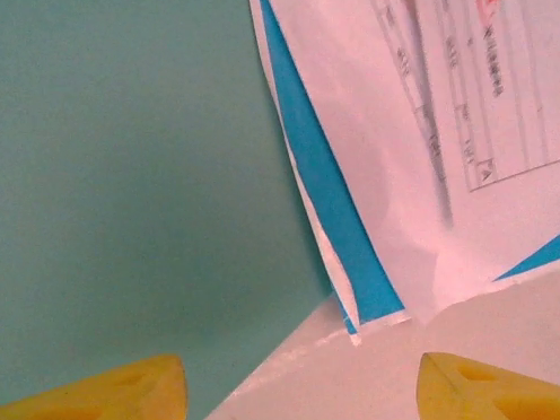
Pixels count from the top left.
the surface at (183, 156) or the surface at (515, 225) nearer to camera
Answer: The surface at (183, 156).
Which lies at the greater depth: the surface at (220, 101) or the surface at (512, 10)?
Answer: The surface at (512, 10).
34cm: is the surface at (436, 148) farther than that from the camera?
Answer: No.
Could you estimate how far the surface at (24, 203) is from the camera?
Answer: About 11.3cm.
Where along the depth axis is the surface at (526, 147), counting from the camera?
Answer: About 15.5cm.
